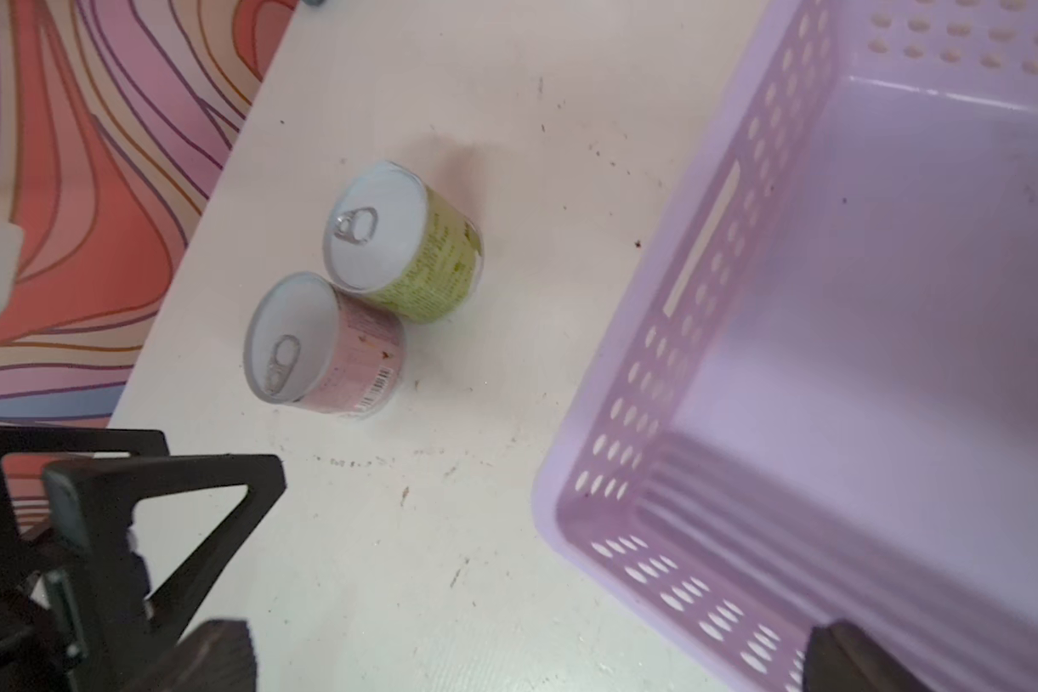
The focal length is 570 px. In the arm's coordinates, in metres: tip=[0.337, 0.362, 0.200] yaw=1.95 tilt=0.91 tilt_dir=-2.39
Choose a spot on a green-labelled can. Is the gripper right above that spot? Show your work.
Green-labelled can: pixel (406, 245)
Where the gripper would land: (690, 605)
Error right in the picture ≈ -0.141 m
Error up in the picture ≈ 0.165 m
Picture right, in the arm's axes = (cos(yaw), sin(yaw)) = (cos(1.95), sin(1.95)) = (-0.370, 0.929)
Picture up, in the arm's axes = (-sin(yaw), cos(yaw)) = (-0.929, -0.370)
Move = error right × picture right + error up × picture up = -0.141 × (-0.370, 0.929) + 0.165 × (-0.929, -0.370) = (-0.101, -0.192) m
Target = tip + move = (0.337, 0.362) + (-0.101, -0.192) = (0.236, 0.170) m
Length of the move = √((-0.101)² + (-0.192)²) = 0.217 m
Lined up (within 0.02 m)? 0.217 ≥ 0.02, so no
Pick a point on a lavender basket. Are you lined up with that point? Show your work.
Lavender basket: pixel (721, 245)
Where the gripper would land: (690, 605)
Error right in the picture ≈ 0.022 m
Error up in the picture ≈ 0.134 m
Picture right, in the arm's axes = (cos(yaw), sin(yaw)) = (cos(1.95), sin(1.95)) = (-0.370, 0.929)
Picture up, in the arm's axes = (-sin(yaw), cos(yaw)) = (-0.929, -0.370)
Move = error right × picture right + error up × picture up = 0.022 × (-0.370, 0.929) + 0.134 × (-0.929, -0.370) = (-0.133, -0.029) m
Target = tip + move = (0.337, 0.362) + (-0.133, -0.029) = (0.204, 0.333) m
Length of the move = √((-0.133)² + (-0.029)²) = 0.136 m
Lined up (within 0.02 m)? 0.136 ≥ 0.02, so no
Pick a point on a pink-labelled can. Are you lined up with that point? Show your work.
Pink-labelled can: pixel (324, 343)
Where the gripper would land: (690, 605)
Error right in the picture ≈ -0.196 m
Error up in the picture ≈ 0.121 m
Picture right, in the arm's axes = (cos(yaw), sin(yaw)) = (cos(1.95), sin(1.95)) = (-0.370, 0.929)
Picture up, in the arm's axes = (-sin(yaw), cos(yaw)) = (-0.929, -0.370)
Move = error right × picture right + error up × picture up = -0.196 × (-0.370, 0.929) + 0.121 × (-0.929, -0.370) = (-0.040, -0.227) m
Target = tip + move = (0.337, 0.362) + (-0.040, -0.227) = (0.297, 0.135) m
Length of the move = √((-0.040)² + (-0.227)²) = 0.230 m
Lined up (within 0.02 m)? 0.230 ≥ 0.02, so no
